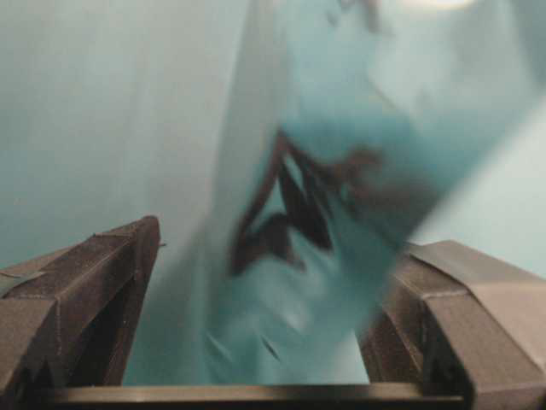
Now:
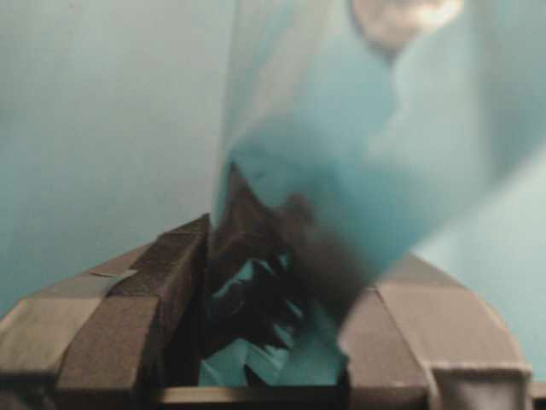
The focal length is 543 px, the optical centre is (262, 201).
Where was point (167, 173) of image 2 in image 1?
[172, 168]
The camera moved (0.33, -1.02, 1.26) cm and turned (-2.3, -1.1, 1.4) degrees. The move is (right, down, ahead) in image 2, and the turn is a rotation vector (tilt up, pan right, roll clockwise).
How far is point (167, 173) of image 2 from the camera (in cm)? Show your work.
Match in image 1: (172, 168)
Lens distortion: small
With the camera's turn undone = (172, 168) rotated by (2.3, 1.1, -1.4) degrees = (181, 148)
Disparity in y = 148 - 173 = -25 px
Pixels from centre = 148 - 201 = -53 px
Depth = (focal length * move down - pixels from centre * move ahead) / disparity = (543 * (-1.02) - (-53) * 1.26) / (-25) = (-553.86 - (-66.78)) / (-25) = -487.08 / (-25) = 19.5 cm
